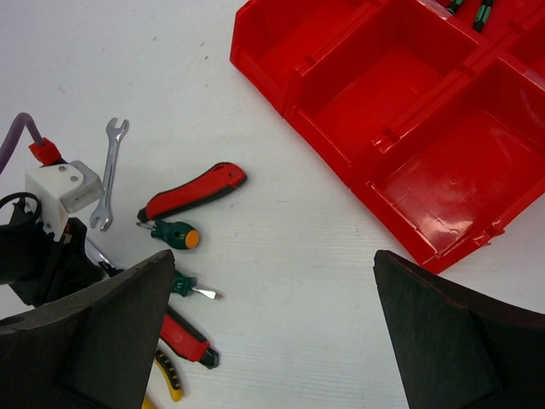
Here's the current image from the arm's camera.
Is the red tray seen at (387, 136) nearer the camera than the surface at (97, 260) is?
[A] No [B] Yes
B
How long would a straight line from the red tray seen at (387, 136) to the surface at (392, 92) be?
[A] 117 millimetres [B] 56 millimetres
A
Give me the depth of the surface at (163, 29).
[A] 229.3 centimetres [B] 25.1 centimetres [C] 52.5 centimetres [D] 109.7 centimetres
C
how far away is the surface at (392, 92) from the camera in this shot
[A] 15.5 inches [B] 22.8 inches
A
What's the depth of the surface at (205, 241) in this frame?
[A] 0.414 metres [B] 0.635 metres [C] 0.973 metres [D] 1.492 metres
A
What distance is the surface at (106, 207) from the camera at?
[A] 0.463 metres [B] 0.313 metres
A
